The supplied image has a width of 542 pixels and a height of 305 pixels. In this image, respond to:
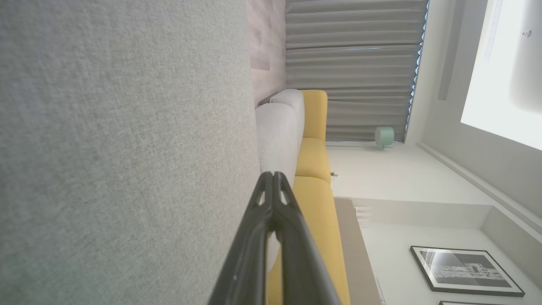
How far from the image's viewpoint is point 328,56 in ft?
10.689

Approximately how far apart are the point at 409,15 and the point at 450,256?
318.6 centimetres

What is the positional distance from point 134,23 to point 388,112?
154.52 inches

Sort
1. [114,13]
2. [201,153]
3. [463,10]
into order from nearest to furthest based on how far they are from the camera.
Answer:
1. [114,13]
2. [201,153]
3. [463,10]

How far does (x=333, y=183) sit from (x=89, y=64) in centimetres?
238.9

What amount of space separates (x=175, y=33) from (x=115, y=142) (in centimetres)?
9.8

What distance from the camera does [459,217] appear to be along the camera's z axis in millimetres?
1952

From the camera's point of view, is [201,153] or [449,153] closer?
[201,153]

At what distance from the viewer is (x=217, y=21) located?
22.6 cm

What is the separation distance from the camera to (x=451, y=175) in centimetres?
245.6

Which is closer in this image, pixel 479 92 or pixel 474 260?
pixel 474 260

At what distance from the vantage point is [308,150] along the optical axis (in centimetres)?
239.0

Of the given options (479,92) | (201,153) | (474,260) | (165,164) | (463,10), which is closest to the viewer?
(165,164)

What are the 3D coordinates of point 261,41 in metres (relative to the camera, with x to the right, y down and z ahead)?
(-0.081, -1.081, 1.843)

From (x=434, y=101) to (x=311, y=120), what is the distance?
2030mm

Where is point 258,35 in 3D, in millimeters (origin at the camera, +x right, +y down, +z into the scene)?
(-108, -1061, 1722)

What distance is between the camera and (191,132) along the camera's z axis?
180 millimetres

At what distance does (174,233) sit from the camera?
164 mm

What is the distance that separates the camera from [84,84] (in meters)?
0.098

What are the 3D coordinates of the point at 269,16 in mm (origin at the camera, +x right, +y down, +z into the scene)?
(-11, -1506, 2113)

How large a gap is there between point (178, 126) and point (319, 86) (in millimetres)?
3607

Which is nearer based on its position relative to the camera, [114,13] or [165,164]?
[114,13]

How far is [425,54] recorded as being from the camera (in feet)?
9.643
